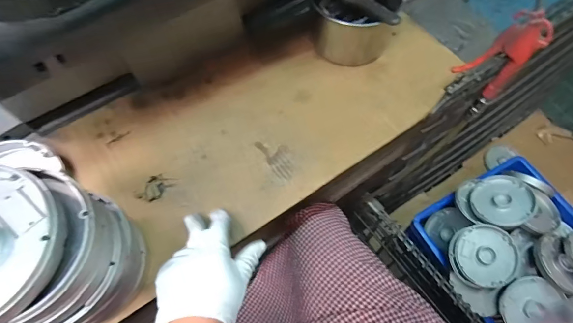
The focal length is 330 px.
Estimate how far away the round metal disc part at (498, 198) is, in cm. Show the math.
Edges: (469, 202), (535, 202)
Actual size ≈ 16.4 cm
Size in pixels = 535 − 469 = 66 px
Distance = focal length × actual size ÷ size in pixels = 330 × 16.4 ÷ 66 = 82.0 cm
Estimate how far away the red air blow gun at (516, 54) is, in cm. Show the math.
Edges: (543, 10), (475, 113)
Actual size ≈ 18.1 cm
Size in pixels = √((543 − 475)² + (113 − 10)²) = 123 px
Distance = focal length × actual size ÷ size in pixels = 330 × 18.1 ÷ 123 = 48.6 cm
